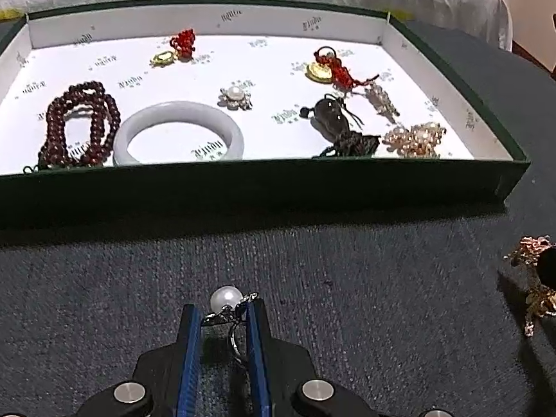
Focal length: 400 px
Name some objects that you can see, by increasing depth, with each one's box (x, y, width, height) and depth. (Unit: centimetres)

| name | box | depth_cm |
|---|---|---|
| dark red bead bracelet | [37, 82, 83, 88] | 19.2 |
| gold brooch | [381, 122, 66, 36] | 21.1 |
| white bangle | [113, 101, 131, 65] | 21.9 |
| silver brooch | [218, 85, 34, 26] | 23.9 |
| silver brooch | [365, 83, 35, 41] | 25.3 |

